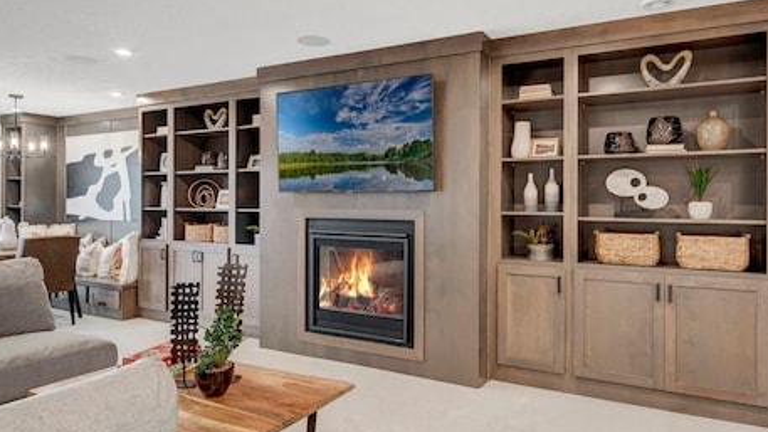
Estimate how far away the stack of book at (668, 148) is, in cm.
329.9
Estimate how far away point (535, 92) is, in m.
3.61
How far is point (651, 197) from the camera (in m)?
3.45
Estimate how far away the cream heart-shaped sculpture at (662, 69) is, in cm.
329.5
